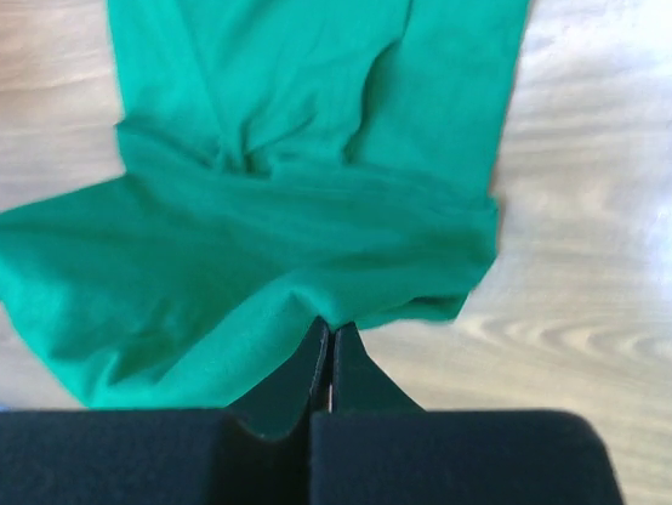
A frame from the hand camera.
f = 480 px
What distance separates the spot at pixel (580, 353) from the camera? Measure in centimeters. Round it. 23 centimeters
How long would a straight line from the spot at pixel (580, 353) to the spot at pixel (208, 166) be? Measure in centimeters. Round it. 22 centimeters
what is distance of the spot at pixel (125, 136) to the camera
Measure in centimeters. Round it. 29 centimeters
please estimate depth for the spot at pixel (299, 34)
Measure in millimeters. 234 millimeters
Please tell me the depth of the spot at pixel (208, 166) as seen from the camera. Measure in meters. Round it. 0.28 meters
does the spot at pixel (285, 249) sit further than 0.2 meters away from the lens yes
